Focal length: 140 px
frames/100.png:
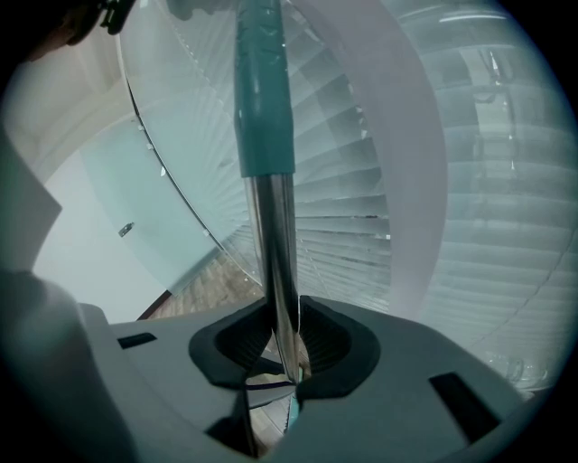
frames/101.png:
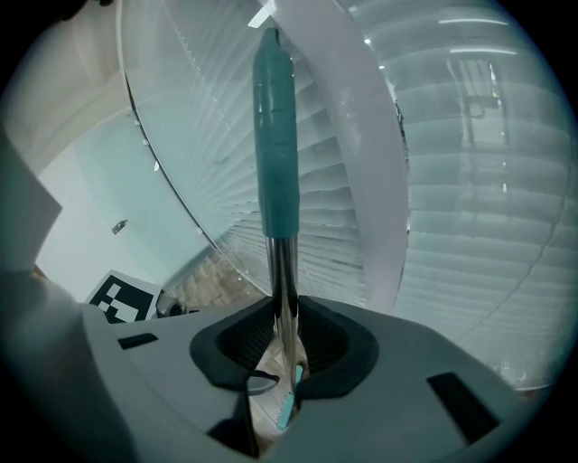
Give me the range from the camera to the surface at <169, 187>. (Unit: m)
From where the picture was taken, the surface at <169, 187> is about 1.374 meters away.
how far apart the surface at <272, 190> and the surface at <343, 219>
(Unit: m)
The surface at <272, 190> and the surface at <343, 219> sit about 0.090 meters from each other.
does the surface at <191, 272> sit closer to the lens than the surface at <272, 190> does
no
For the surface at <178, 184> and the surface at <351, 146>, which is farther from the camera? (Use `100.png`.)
Ranking the surface at <178, 184> and the surface at <351, 146> by depth, the farther comes out as the surface at <178, 184>.
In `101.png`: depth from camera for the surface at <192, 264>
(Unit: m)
From where the picture was taken, the surface at <192, 264> is about 1.620 meters away.
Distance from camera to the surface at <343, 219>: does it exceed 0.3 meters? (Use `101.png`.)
no
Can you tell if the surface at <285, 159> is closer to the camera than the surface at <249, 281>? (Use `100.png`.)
yes
